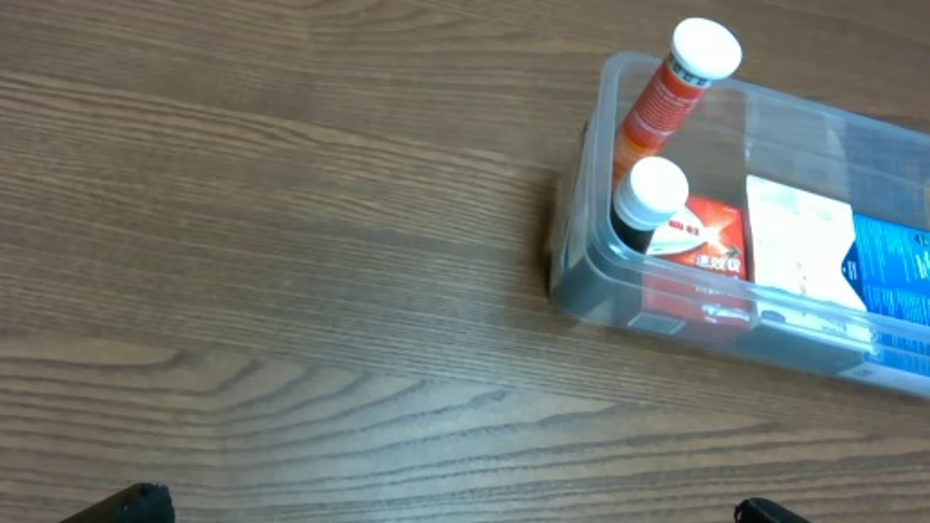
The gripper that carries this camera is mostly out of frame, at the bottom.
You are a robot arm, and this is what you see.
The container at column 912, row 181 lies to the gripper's right.
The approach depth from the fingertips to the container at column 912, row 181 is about 30.0 cm.
